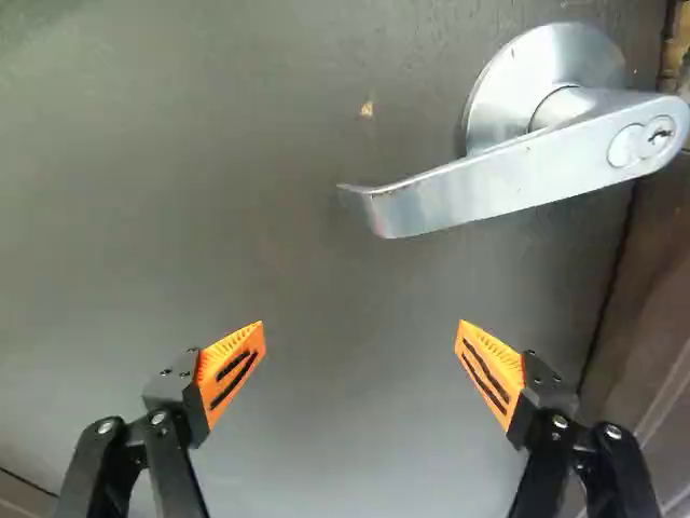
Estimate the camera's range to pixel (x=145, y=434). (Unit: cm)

9.7 centimetres

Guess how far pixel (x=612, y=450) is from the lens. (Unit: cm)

9.0 centimetres

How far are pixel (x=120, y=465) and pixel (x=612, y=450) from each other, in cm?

18.8 centimetres

